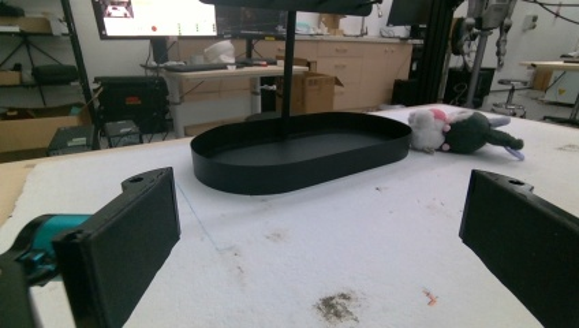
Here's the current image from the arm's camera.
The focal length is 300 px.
Q: camera to the spot at (500, 18) distance pls
Give it in feet.
A: 9.2 feet.
Q: For my depth test, please say which of the spot at (464, 73) and the spot at (551, 153) is the farther object.
A: The spot at (464, 73).
Q: does the camera sit more than 0.26 feet from the spot at (306, 306)
(yes/no)
A: Yes.
Q: Find the depth of the spot at (53, 85). Give it in feet.
A: 7.6 feet.
